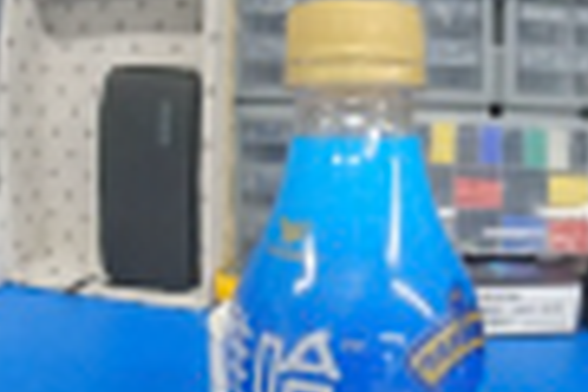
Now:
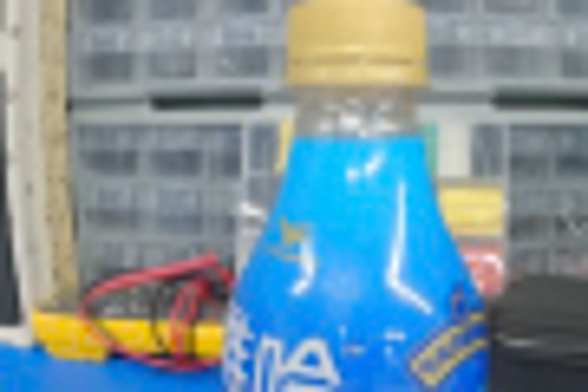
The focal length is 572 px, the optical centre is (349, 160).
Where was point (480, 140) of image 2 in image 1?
[576, 143]
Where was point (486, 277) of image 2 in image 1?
[579, 240]
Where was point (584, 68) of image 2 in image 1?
out of view
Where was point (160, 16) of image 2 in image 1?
hidden
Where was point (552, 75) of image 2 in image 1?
out of view
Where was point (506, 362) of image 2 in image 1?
out of view
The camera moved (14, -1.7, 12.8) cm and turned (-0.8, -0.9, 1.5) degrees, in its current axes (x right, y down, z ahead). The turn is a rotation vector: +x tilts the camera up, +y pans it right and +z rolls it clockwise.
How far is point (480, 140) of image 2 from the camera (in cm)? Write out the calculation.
Match in image 1: (576, 143)
Lens distortion: too large to triangulate
Depth ≈ 41.2 cm
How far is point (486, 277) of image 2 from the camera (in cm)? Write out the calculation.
Match in image 1: (579, 240)
Lens distortion: too large to triangulate
Depth ≈ 39.4 cm
